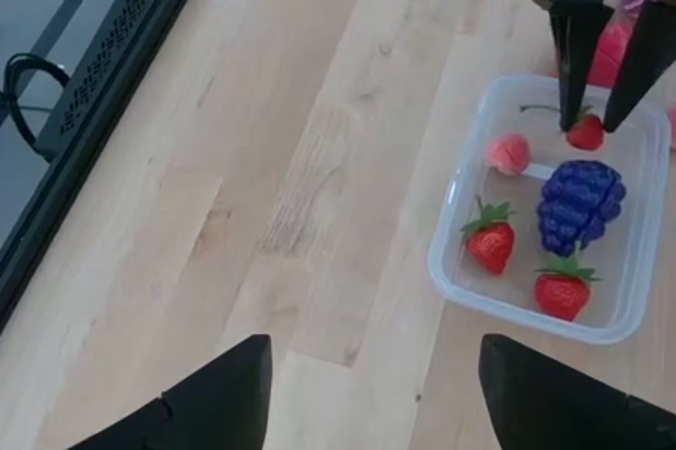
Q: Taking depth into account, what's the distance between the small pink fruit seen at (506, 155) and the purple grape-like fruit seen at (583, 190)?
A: 5.9cm
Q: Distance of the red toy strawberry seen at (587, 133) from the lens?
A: 29.8cm
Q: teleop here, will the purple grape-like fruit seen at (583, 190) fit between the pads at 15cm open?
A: Yes
